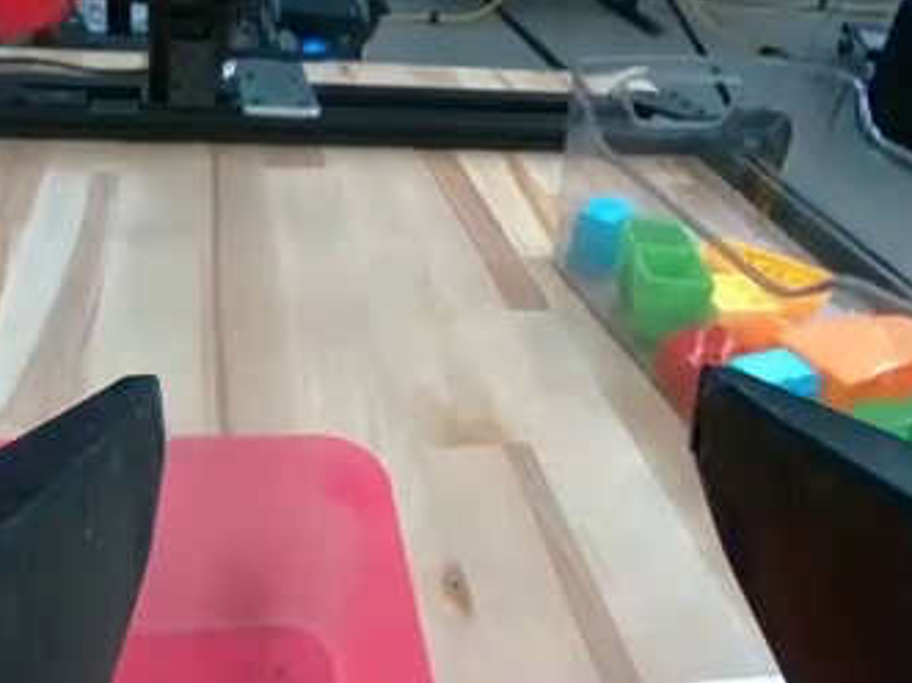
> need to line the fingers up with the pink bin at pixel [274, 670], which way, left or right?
left
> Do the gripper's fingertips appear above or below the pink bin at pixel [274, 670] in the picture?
above
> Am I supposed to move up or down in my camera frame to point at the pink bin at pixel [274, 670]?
down
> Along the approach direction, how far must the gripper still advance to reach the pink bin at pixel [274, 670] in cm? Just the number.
10.8
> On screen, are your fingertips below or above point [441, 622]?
above
